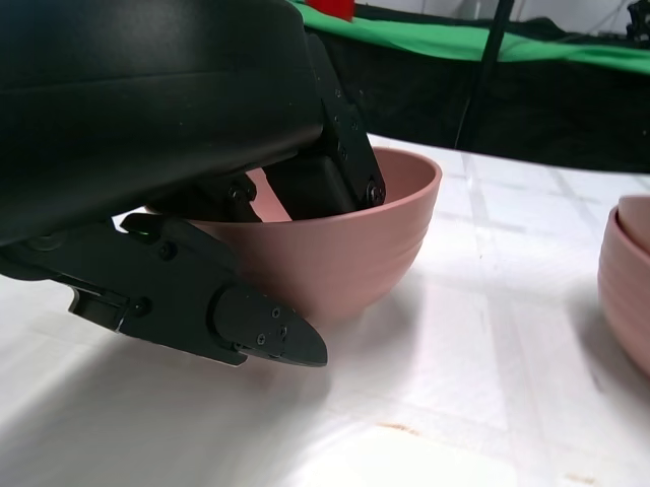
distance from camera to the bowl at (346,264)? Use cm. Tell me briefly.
Estimated at 13.0 centimetres.
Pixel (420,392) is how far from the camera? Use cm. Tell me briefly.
Maybe 14.7 centimetres.
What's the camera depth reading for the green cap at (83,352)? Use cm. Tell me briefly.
This photo doesn't show any green cap.
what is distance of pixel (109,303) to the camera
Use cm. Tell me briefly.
Roughly 7.6 centimetres from the viewpoint.
